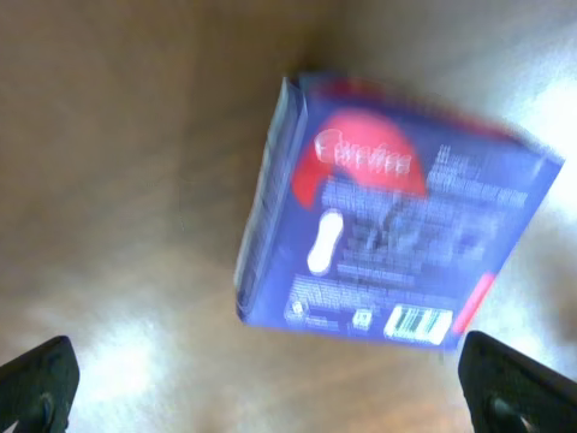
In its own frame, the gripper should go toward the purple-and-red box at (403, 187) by 6 centimetres to the right and 1 centimetre up.
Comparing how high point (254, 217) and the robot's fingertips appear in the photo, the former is higher.
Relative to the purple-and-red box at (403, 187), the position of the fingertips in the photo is lower.
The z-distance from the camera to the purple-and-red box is 17 centimetres.
